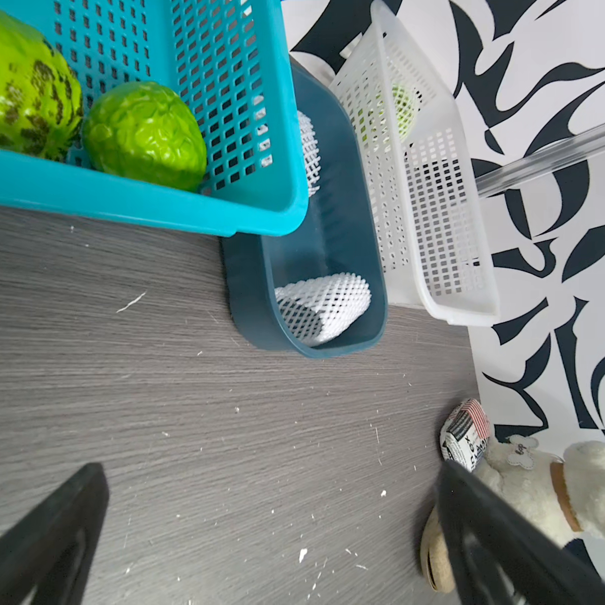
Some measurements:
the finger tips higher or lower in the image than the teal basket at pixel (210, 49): lower
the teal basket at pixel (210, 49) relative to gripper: left by 4.0 centimeters / up by 12.6 centimeters / forward by 24.2 centimeters
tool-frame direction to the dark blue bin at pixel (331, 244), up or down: down
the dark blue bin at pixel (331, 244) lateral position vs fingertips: right by 7.5 centimeters
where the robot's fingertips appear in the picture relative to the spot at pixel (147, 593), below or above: above
